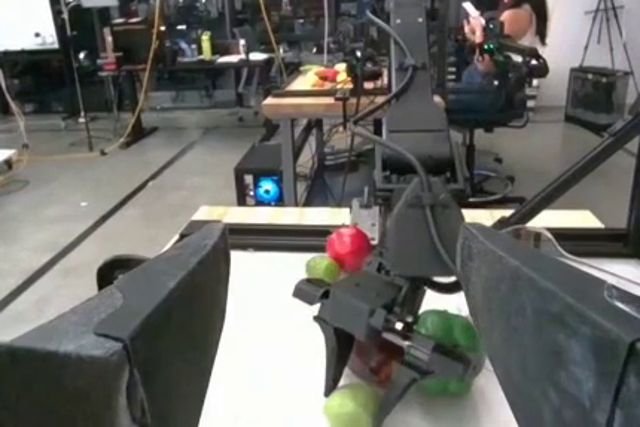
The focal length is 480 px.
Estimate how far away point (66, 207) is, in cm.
307.7
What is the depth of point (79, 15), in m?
4.034
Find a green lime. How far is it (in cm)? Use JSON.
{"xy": [352, 403], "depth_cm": 45.9}
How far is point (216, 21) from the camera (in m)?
4.461
